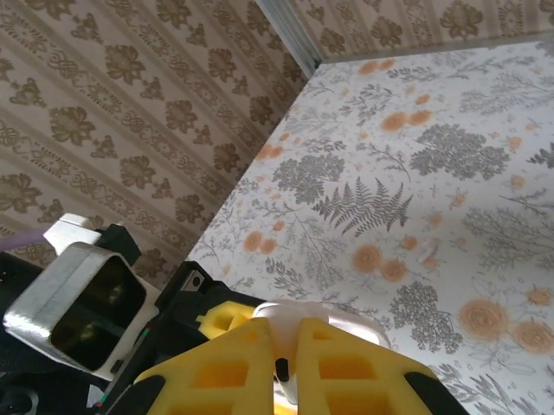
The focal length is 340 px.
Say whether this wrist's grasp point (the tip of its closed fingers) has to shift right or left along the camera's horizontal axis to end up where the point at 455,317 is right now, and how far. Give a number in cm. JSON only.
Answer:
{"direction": "right", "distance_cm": 18.0}

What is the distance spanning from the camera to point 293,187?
601 mm

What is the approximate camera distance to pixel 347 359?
2.80 inches

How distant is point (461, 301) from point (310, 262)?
0.20 m

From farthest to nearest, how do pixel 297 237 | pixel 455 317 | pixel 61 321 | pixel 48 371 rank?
pixel 297 237, pixel 455 317, pixel 48 371, pixel 61 321

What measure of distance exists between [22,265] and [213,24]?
624 mm

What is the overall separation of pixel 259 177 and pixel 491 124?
403 mm

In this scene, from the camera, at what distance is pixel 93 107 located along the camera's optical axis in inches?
22.96

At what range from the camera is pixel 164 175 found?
27.18 inches

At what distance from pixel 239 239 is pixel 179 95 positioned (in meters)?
0.31

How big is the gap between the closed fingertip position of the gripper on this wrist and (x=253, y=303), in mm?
85

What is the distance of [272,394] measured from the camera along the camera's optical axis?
0.206 ft

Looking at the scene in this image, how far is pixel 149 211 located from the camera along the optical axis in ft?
2.26

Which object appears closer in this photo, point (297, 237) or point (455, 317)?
point (455, 317)

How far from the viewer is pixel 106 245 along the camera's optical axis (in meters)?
0.16

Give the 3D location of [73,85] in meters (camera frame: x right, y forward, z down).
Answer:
(-0.344, 0.558, -0.204)

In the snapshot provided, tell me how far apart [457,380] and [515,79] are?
39.4 centimetres

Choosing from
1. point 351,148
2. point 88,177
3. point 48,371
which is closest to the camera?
point 48,371

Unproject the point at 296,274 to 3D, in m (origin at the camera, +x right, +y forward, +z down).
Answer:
(0.025, 0.494, 0.098)

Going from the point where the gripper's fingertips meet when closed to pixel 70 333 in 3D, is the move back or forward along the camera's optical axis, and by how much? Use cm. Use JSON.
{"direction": "forward", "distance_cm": 3.5}

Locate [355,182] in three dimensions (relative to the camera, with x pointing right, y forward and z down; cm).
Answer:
(11.7, 52.3, -3.8)

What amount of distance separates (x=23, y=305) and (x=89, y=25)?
23.04 inches

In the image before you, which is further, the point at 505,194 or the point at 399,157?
the point at 399,157

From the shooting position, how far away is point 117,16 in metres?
0.57

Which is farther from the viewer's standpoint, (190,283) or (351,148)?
(351,148)

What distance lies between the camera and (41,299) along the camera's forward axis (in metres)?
0.13

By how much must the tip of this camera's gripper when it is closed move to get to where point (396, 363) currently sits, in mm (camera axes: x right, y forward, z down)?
(22, -27, -5)
